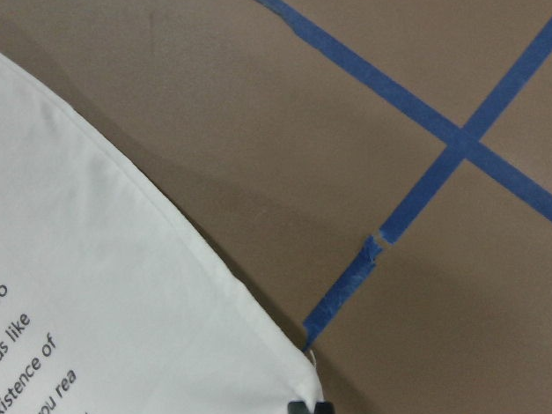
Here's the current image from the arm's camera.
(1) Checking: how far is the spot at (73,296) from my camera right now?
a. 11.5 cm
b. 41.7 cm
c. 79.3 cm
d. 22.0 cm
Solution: d
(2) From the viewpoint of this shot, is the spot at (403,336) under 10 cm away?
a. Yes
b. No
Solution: b
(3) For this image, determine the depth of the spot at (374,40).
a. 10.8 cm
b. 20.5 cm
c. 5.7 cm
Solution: b
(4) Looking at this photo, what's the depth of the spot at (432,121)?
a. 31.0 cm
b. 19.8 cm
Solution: b
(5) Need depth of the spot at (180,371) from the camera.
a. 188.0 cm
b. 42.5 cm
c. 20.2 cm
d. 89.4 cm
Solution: c
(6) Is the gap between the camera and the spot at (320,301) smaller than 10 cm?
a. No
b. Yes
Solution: a
